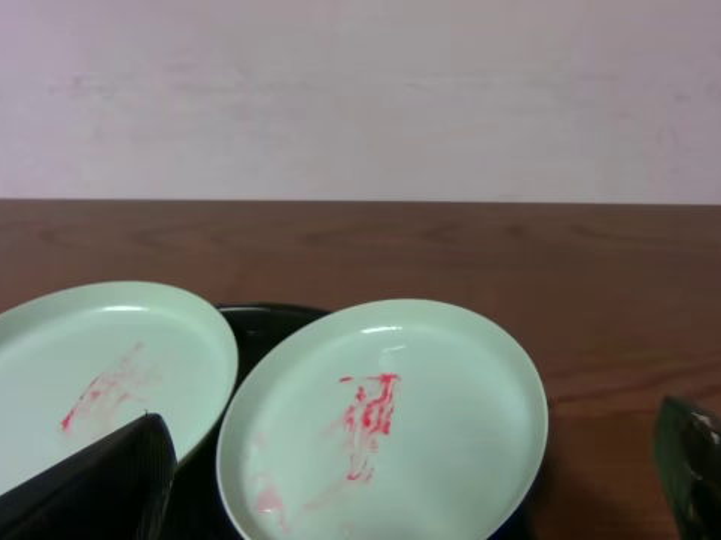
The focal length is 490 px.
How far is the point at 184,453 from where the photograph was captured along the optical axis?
271mm

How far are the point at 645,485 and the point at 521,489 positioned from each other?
98 mm

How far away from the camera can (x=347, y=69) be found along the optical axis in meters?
0.56

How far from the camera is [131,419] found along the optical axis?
0.30m

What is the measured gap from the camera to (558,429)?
29.8 cm

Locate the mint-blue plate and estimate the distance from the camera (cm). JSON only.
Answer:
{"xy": [59, 389], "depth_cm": 32.2}

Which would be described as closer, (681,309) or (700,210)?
(681,309)

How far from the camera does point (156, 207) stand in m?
0.63

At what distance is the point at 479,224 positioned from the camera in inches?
22.15

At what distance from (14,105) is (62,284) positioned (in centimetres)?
27.4

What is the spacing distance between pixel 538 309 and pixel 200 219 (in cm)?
39.8

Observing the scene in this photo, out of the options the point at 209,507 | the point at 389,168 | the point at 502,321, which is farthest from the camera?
the point at 389,168

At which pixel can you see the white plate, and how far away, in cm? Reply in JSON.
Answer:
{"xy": [388, 411], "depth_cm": 28.9}

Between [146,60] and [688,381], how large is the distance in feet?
2.01

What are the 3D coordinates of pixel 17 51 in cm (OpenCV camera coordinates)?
(-38.1, -24.4, 56.9)

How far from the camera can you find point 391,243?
1.719ft

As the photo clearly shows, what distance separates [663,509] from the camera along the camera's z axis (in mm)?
248

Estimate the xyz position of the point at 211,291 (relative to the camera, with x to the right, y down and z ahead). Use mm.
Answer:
(-135, 20, 455)

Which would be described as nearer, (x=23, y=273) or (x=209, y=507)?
(x=209, y=507)
